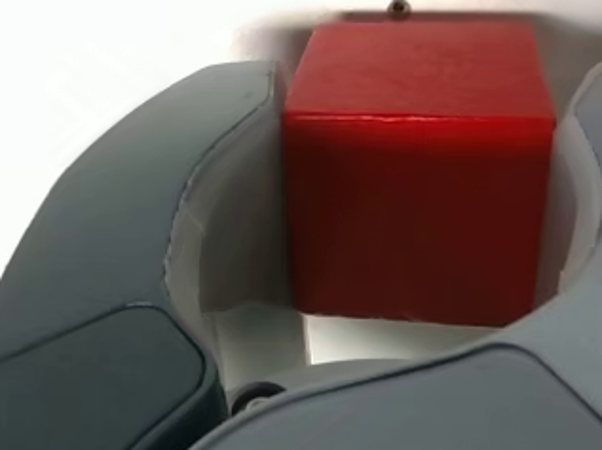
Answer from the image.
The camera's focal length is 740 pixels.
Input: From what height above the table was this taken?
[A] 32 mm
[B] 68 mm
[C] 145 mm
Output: C
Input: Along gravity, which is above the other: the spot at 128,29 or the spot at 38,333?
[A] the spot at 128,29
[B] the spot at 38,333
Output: B
